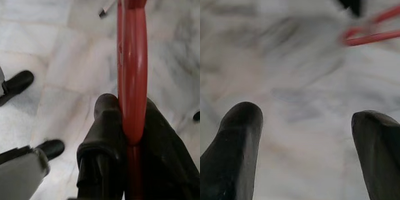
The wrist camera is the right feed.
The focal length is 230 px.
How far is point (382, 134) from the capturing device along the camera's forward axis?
76 millimetres

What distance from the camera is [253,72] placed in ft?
2.703

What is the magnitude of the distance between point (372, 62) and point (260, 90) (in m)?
0.409

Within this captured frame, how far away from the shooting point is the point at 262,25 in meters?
0.901

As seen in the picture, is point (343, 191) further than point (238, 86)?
No

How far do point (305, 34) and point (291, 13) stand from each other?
12.0 centimetres

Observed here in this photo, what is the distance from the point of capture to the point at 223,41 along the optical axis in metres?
0.879

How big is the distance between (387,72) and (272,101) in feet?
1.367

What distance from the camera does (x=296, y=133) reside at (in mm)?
753

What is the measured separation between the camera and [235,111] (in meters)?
0.089

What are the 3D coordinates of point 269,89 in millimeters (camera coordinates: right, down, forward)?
(-106, -38, 801)

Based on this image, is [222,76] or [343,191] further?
[222,76]

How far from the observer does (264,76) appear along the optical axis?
2.682ft

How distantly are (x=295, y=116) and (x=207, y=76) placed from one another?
0.361m

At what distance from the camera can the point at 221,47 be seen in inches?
34.17

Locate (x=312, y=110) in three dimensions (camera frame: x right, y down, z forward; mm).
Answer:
(43, 37, 773)

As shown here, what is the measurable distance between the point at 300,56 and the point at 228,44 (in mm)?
286

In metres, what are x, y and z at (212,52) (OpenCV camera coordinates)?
(-0.336, -0.180, 0.861)

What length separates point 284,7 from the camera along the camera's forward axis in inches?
36.59

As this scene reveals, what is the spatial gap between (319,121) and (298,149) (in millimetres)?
119

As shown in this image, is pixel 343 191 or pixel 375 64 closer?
pixel 343 191
